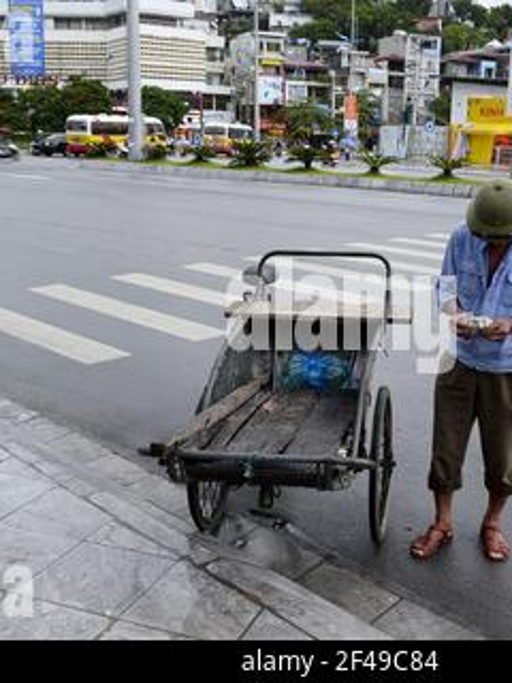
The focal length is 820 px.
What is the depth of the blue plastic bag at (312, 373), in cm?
417.6
